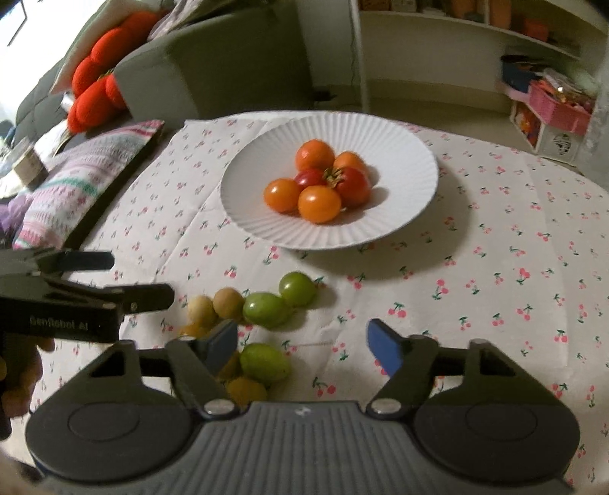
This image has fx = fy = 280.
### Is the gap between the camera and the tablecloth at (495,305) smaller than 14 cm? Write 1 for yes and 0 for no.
0

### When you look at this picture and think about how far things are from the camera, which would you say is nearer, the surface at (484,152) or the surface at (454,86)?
surface at (484,152)

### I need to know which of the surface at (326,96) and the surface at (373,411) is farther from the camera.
surface at (326,96)

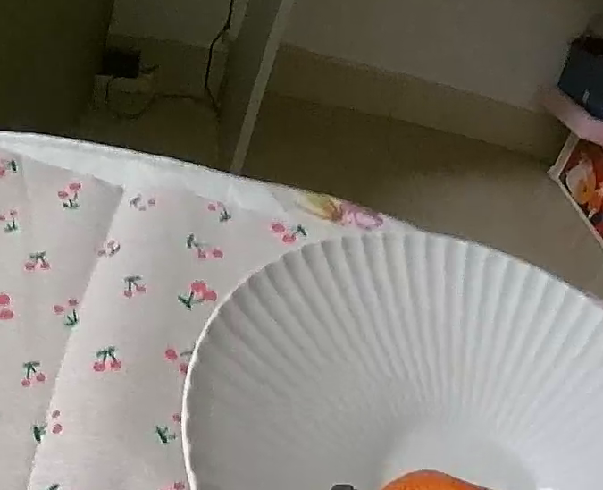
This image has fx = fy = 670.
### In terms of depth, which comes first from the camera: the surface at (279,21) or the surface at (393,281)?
surface at (393,281)

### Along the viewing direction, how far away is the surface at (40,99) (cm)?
66.0

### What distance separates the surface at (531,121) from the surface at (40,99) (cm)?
103.6

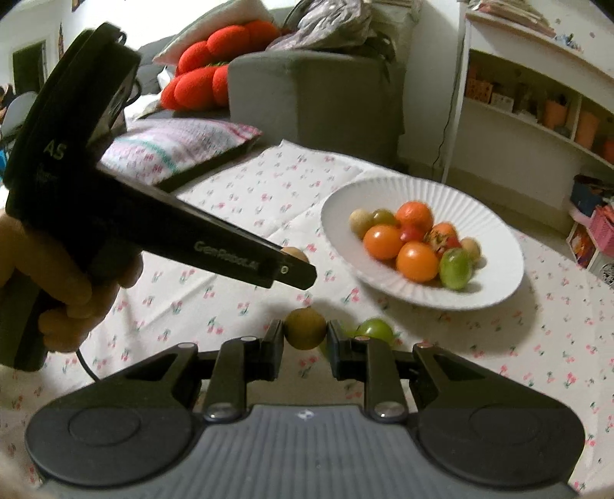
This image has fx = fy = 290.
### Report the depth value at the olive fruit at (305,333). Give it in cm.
13.5

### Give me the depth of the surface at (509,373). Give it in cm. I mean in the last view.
17.6

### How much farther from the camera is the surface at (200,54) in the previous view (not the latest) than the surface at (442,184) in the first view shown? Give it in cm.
85.4

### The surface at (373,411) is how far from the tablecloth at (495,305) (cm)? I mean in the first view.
19.4

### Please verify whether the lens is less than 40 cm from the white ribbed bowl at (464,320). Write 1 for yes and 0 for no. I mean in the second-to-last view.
1

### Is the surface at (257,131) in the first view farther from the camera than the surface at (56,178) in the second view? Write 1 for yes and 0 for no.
1

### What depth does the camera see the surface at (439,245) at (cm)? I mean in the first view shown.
23.5

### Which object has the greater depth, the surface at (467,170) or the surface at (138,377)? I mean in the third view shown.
surface at (467,170)

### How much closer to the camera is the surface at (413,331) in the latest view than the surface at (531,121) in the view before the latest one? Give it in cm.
113.9

